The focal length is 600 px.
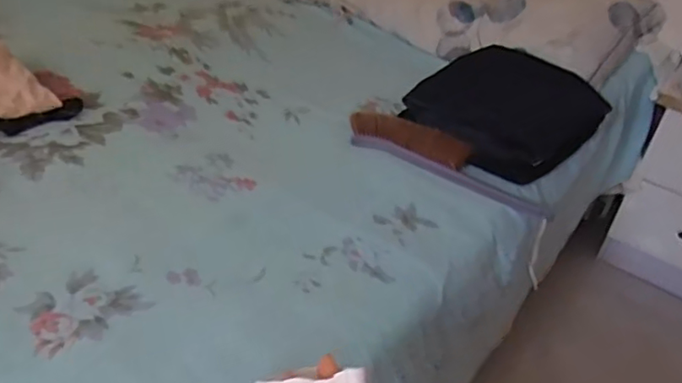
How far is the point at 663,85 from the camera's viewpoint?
1.291m

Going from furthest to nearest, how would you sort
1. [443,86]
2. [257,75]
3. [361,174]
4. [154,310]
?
[257,75] > [443,86] > [361,174] > [154,310]

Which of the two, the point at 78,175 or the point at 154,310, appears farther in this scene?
the point at 78,175

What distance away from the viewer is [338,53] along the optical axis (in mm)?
1296

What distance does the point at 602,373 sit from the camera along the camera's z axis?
4.641ft

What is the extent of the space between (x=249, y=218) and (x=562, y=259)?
3.231 ft

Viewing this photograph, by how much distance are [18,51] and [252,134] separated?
49.3 cm

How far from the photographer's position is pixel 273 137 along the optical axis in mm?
1017

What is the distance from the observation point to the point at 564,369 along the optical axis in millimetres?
1399

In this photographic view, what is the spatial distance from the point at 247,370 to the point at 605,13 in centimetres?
102.7

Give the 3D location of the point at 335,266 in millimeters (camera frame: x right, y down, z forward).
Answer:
(-7, 96, 775)

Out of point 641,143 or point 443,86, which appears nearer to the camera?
point 443,86

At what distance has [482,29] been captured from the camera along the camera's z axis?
4.172 feet

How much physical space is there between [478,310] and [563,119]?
1.349 feet

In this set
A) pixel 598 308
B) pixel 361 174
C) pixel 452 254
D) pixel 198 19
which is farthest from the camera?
pixel 598 308

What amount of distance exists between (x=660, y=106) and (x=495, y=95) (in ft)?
1.559

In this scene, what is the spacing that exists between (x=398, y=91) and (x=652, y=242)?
730 mm

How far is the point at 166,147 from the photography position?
0.953 meters

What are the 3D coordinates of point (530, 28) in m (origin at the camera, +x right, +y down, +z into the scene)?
(0.385, -0.332, 1.226)

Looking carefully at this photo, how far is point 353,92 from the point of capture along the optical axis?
117.2cm

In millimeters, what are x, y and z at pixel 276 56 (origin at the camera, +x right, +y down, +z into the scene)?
(-133, -278, 1248)

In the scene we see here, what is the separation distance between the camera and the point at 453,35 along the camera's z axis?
1306 millimetres

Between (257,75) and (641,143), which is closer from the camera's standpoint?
(257,75)
